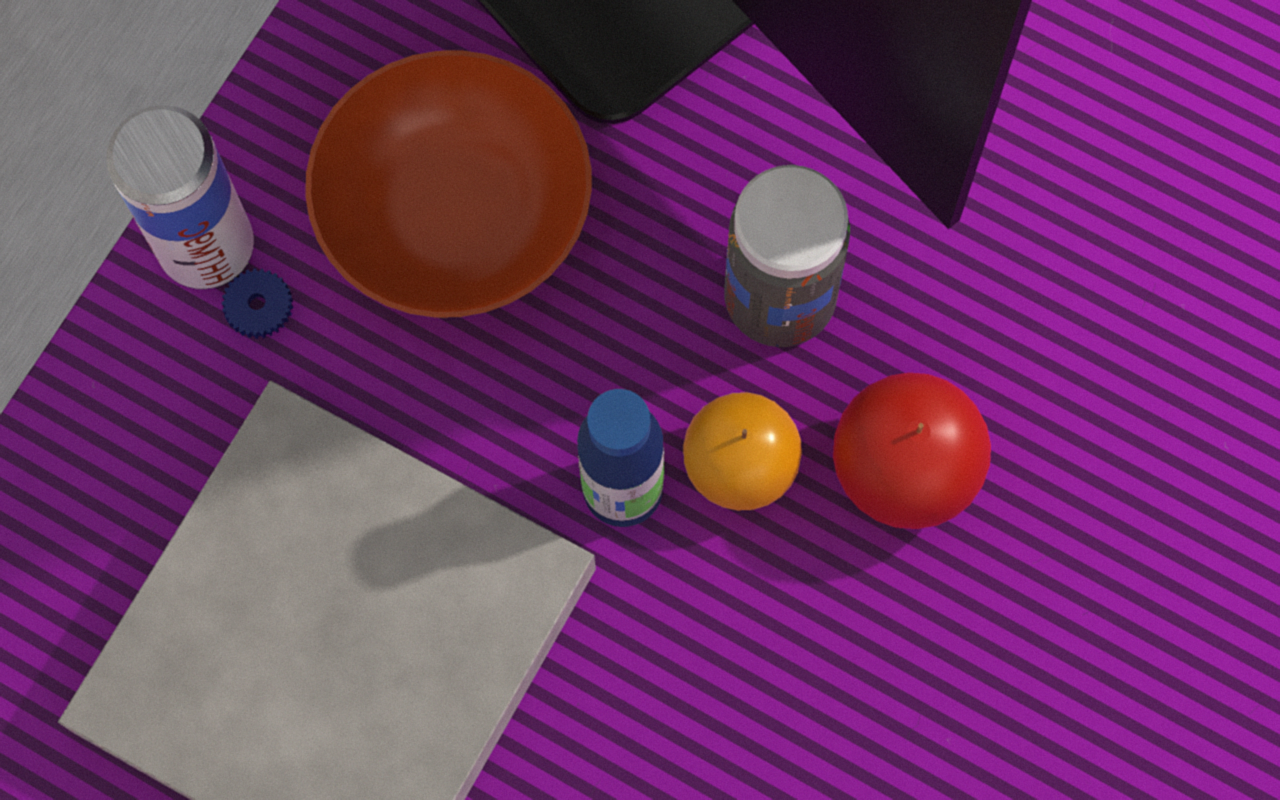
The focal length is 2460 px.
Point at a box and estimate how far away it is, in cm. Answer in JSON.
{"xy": [329, 624], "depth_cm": 124.7}
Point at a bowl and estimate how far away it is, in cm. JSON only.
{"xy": [448, 183], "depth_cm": 134.7}
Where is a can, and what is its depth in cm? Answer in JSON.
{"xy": [180, 196], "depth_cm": 121.0}
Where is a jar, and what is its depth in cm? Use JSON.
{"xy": [786, 255], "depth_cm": 120.8}
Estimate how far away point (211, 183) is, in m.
1.23
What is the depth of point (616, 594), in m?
1.28
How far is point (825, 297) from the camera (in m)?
1.26
